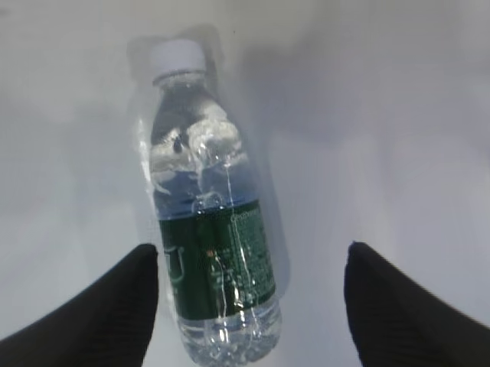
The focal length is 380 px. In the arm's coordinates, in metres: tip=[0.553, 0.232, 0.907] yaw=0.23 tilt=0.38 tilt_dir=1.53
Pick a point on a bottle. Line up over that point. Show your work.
Bottle: at (207, 196)
Spot straight below the gripper: (232, 227)
Offset right in the picture ≈ -0.015 m
Offset up in the picture ≈ 0.017 m
Picture right, in the arm's axes = (cos(yaw), sin(yaw)) = (cos(0.23), sin(0.23)) = (0.974, 0.228)
Picture up, in the arm's axes = (-sin(yaw), cos(yaw)) = (-0.228, 0.974)
Move = offset right * picture right + offset up * picture up = -0.015 * (0.974, 0.228) + 0.017 * (-0.228, 0.974) = (-0.018, 0.013) m
New position = tip + move = (0.553, 0.232) + (-0.018, 0.013) = (0.535, 0.245) m
Distance to move = sqrt((-0.018)^2 + 0.013^2) = 0.022 m
Lined up before the move (within 0.02 m)? 0.022 >= 0.02, so no
